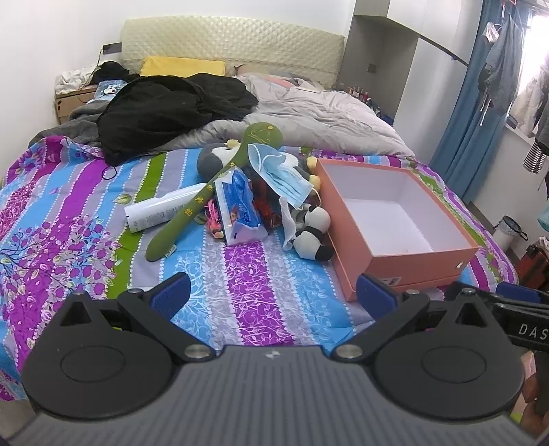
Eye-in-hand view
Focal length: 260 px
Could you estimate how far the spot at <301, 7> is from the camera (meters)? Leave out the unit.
1.569
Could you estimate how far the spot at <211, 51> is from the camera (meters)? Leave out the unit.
1.647
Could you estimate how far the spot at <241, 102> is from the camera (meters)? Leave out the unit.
1.021
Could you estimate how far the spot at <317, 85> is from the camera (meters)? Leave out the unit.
1.760
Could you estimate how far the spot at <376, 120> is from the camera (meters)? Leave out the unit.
1.285
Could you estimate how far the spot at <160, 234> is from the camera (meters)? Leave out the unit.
0.461
